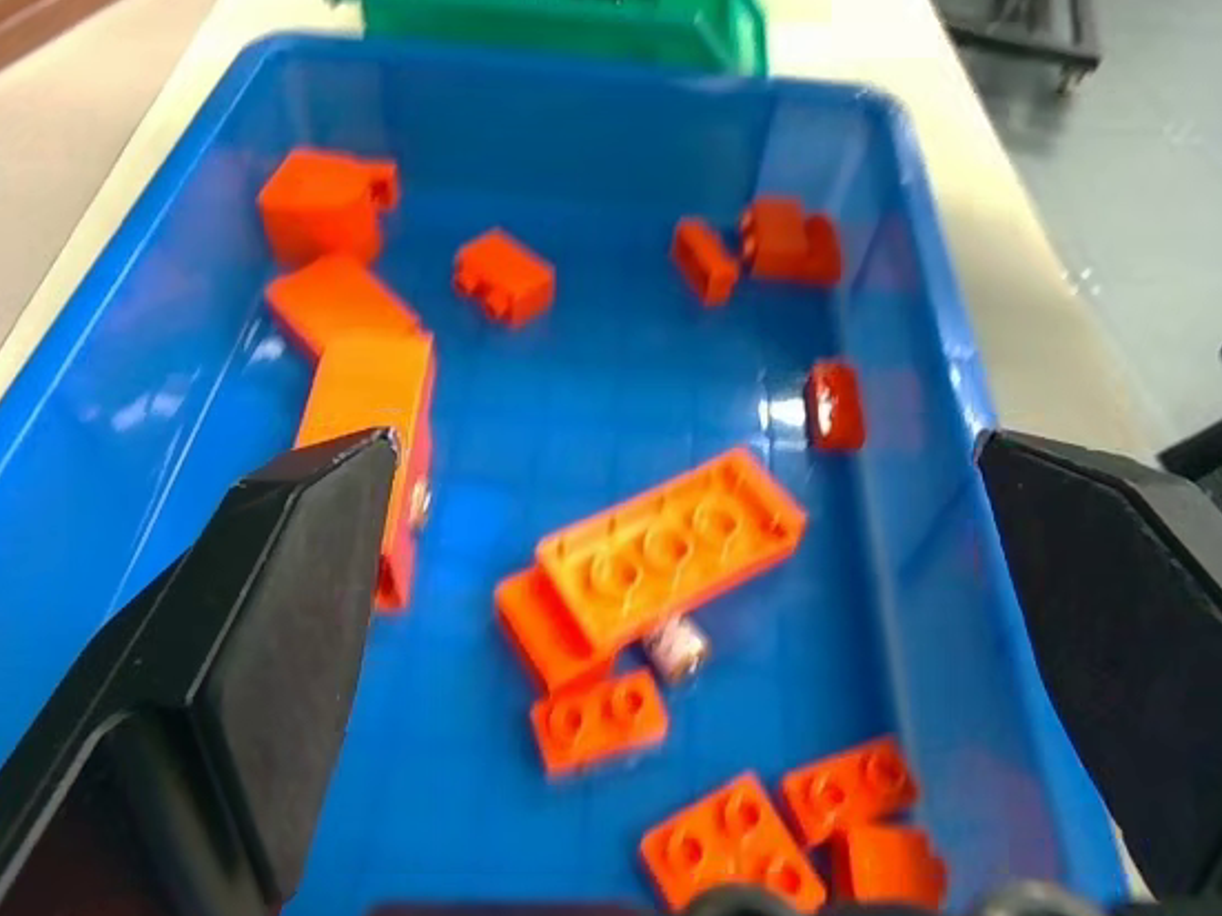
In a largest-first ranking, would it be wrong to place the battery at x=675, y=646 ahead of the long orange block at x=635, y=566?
yes
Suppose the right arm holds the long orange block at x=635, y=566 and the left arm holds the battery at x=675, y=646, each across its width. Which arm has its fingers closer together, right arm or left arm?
left arm
